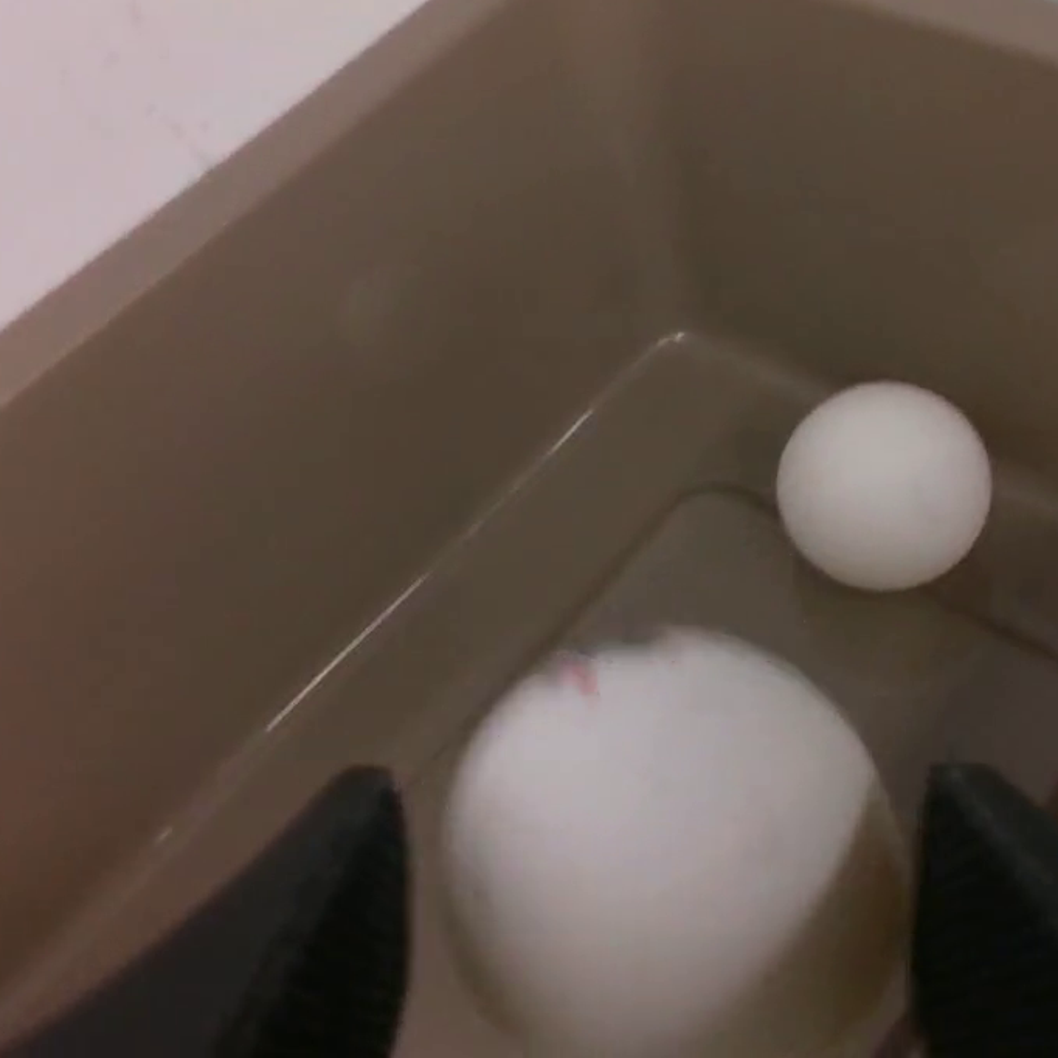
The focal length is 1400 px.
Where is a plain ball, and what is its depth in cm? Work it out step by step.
Pixel: (888, 478)
Endpoints: (810, 561), (959, 412)
Size in pixels = √((959 - 810)² + (561 - 412)²) = 211 px
Actual size ≈ 4.4 cm
Distance from the camera = focal length × actual size / size in pixels = 1400 × 4.4 / 211 = 29.2 cm
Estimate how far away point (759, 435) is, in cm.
34.2
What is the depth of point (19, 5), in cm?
22.5
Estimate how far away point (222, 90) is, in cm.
26.0
